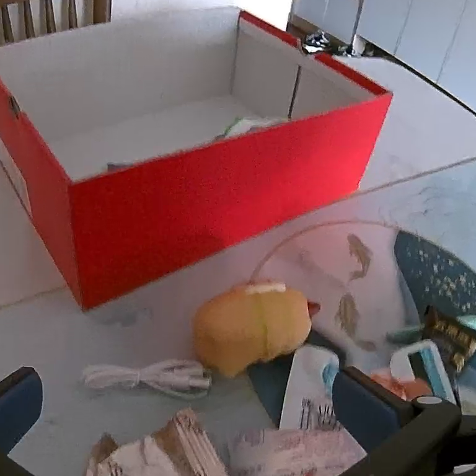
The yellow plush toy width?
Options: 4.7 cm | 9.2 cm | 18.1 cm
4.7 cm
What is the true length of the yellow plush toy, not its size in pixels?
Options: 5.0 cm | 7.3 cm | 3.4 cm
7.3 cm
If you measured from the camera, would the yellow plush toy or the red box located at column 146, row 95 be closer?
Options: the red box | the yellow plush toy
the yellow plush toy
